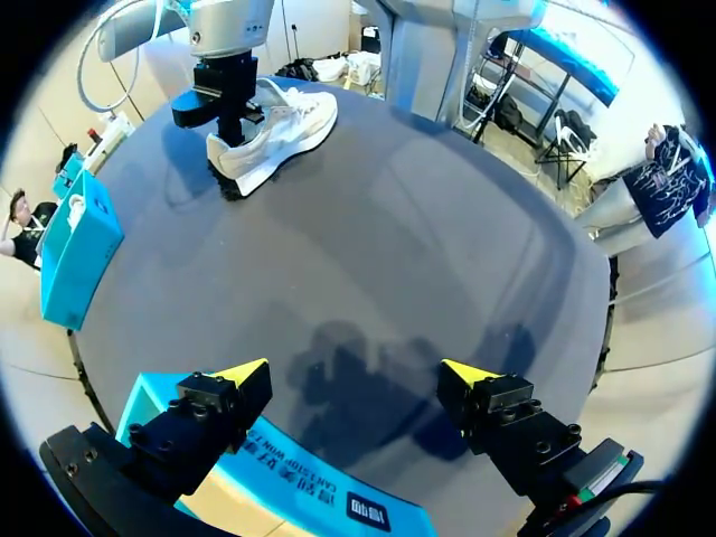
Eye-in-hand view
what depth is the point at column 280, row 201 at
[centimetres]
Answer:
Looks like 35.8cm.
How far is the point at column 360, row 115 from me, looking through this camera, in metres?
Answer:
I'd estimate 0.441m.
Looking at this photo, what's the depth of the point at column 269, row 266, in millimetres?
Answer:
Around 321mm.
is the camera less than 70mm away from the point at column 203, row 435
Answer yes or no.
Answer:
yes
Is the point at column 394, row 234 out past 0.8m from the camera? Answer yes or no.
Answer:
no
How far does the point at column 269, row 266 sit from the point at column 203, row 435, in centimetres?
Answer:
Close to 29.8cm.
